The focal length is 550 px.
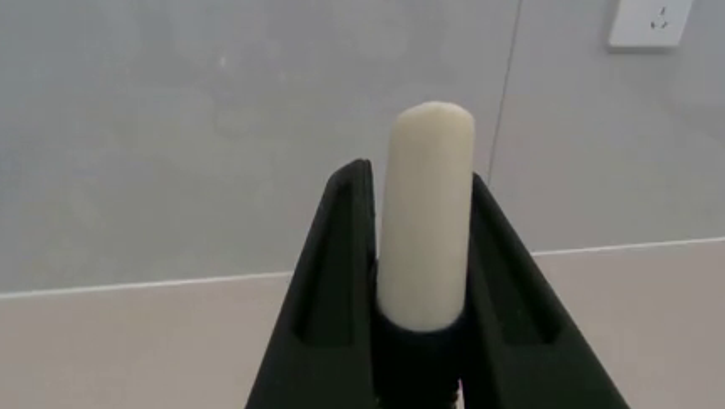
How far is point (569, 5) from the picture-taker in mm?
573

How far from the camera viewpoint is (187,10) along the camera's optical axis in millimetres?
493

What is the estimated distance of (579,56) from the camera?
0.60m

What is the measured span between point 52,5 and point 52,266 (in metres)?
0.27

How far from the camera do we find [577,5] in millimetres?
575

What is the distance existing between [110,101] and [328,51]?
20.9cm

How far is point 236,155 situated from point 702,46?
0.54 meters

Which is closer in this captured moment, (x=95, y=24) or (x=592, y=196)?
(x=95, y=24)

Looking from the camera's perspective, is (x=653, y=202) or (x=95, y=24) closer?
(x=95, y=24)

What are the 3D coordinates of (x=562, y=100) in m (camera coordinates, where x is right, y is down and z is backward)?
(0.226, -0.118, -0.626)

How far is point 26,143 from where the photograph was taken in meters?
0.52

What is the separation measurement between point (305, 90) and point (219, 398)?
0.30 m

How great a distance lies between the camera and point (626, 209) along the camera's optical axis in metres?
0.73

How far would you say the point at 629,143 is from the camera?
2.221 ft

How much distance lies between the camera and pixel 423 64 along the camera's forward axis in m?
0.57

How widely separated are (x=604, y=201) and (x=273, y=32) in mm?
468

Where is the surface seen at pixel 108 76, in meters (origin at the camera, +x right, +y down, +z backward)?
(-0.230, -0.116, -0.505)

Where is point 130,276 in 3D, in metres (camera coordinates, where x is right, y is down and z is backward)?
(-0.254, 0.079, -0.607)

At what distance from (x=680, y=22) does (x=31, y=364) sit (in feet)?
2.50

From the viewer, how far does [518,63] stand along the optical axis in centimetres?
59.1
